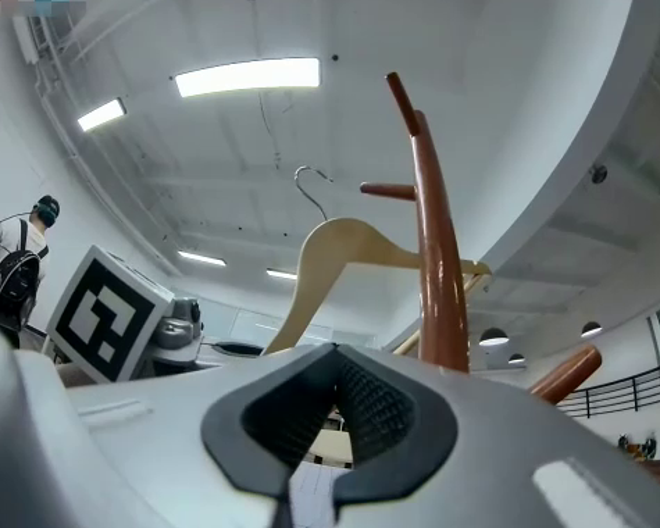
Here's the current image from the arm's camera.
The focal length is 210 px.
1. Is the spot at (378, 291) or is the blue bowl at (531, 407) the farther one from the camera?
can't see any blue bowl
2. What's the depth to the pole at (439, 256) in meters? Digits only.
0.14
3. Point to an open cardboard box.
not in this picture
